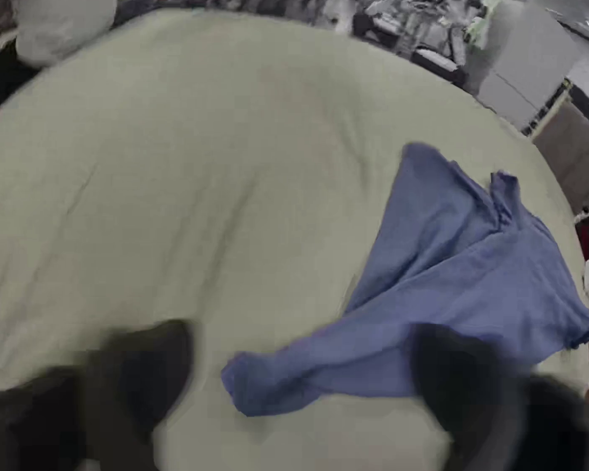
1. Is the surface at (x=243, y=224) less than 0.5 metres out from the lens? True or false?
true
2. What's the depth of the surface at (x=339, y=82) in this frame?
42.2 centimetres
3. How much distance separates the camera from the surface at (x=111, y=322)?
15.0 centimetres
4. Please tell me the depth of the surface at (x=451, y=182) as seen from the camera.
30.7 centimetres
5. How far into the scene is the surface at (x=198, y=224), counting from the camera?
21.0 centimetres
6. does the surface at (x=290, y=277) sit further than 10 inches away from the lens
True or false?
false
